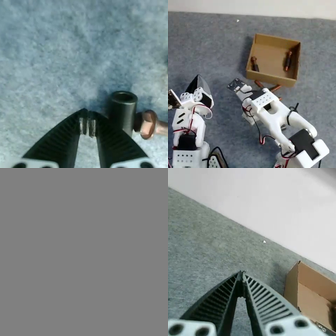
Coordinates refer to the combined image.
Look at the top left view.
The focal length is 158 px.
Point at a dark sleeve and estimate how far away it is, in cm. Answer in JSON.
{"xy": [123, 108], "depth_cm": 9.8}
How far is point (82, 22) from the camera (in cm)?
9.1
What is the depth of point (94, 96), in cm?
11.0
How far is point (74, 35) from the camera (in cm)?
9.4
